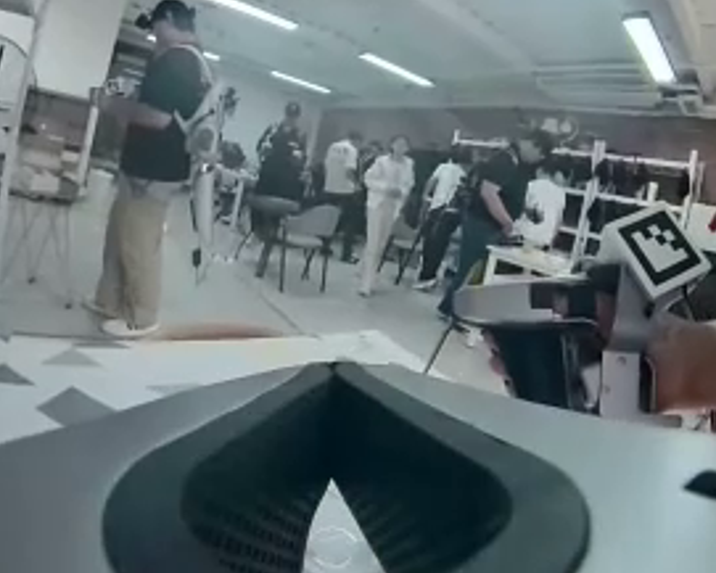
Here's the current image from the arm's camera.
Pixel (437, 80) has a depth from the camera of 4.4 m.
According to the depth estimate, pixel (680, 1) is 1.9 m from the camera.
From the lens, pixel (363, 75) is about 4.4 m away.
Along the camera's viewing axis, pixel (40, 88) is 3.4 m out.
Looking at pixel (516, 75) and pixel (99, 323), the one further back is pixel (516, 75).
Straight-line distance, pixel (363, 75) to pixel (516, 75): 1.9 m.
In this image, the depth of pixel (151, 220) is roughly 1.8 m.
